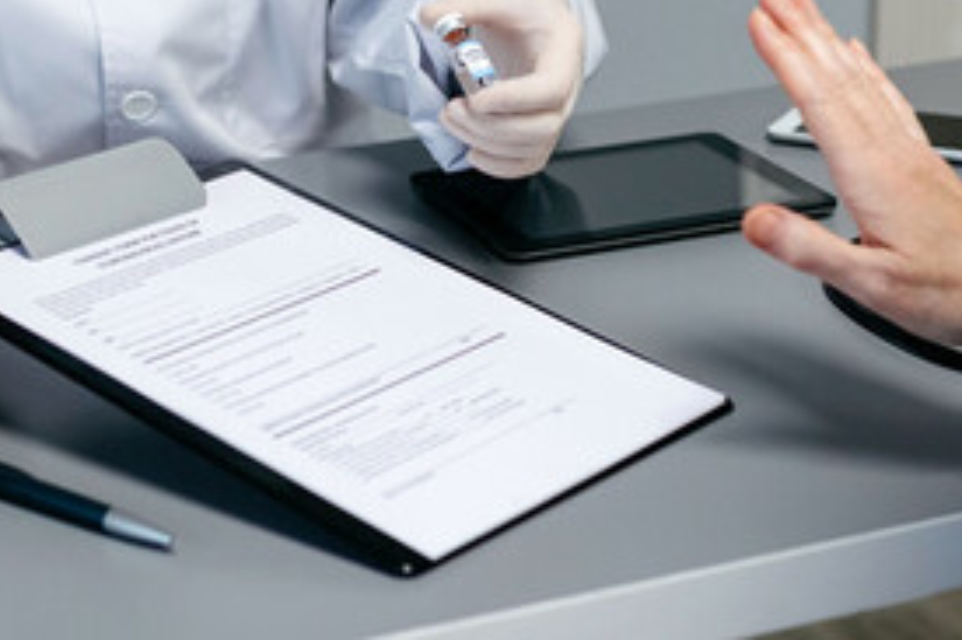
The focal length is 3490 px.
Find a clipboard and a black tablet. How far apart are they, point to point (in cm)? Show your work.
Clipboard: at (309, 470), depth ~ 131.6 cm
Black tablet: at (617, 197), depth ~ 165.4 cm
Gap in the image plane ~ 16.3 cm
Depth gap = 165.4 - 131.6 = 33.8 cm
Total distance = sqrt(gap in the image plane**2 + depth gap**2) = sqrt(16.3**2 + 33.8**2) = 37.5 cm
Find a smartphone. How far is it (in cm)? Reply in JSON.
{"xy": [949, 138], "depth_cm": 175.8}
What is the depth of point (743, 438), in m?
1.378
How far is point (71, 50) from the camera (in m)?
1.838
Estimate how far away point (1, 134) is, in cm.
186.9
